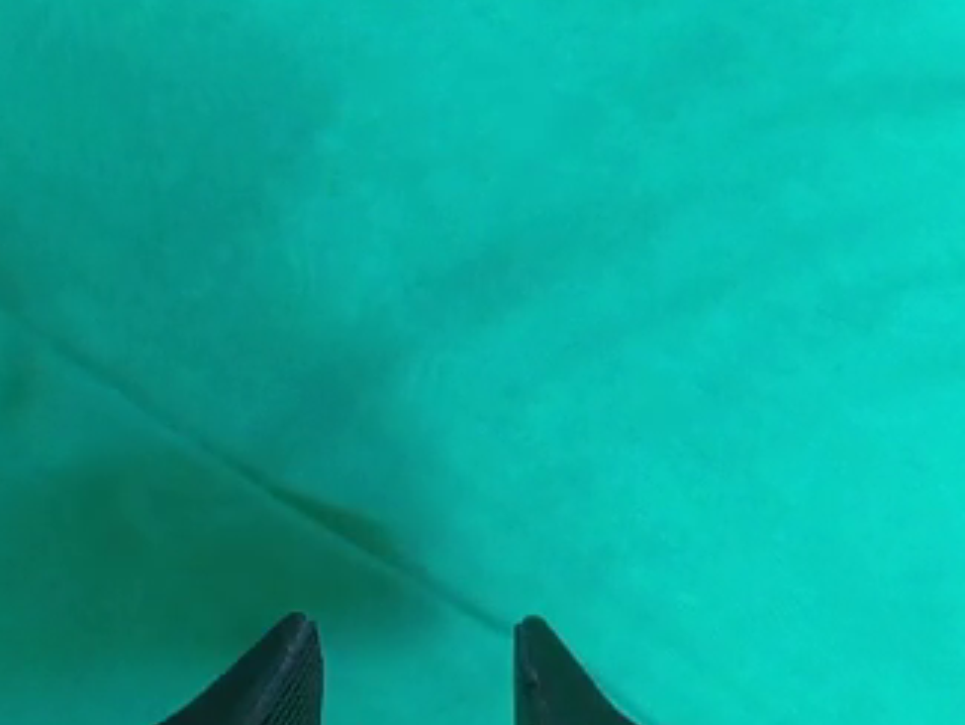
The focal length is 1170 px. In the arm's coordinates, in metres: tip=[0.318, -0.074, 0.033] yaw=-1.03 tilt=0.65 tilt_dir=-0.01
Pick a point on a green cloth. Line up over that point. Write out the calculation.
Green cloth: pixel (791, 233)
Going straight down, the gripper lands at: (366, 590)
Gap right in the image ≈ 0.065 m
Gap up in the image ≈ 0.047 m
Image right, in the arm's axes = (cos(yaw), sin(yaw)) = (cos(-1.03), sin(-1.03)) = (0.515, -0.857)
Image up, in the arm's axes = (-sin(yaw), cos(yaw)) = (0.857, 0.515)
Move = gap right × image right + gap up × image up = 0.065 × (0.515, -0.857) + 0.047 × (0.857, 0.515) = (0.074, -0.032) m
Goal = tip + move = (0.318, -0.074) + (0.074, -0.032) = (0.392, -0.106) m
Length of the move = √(0.074² + (-0.032)²) = 0.081 m
Already lined up (within 0.02 m)? 0.081 ≥ 0.02, so no
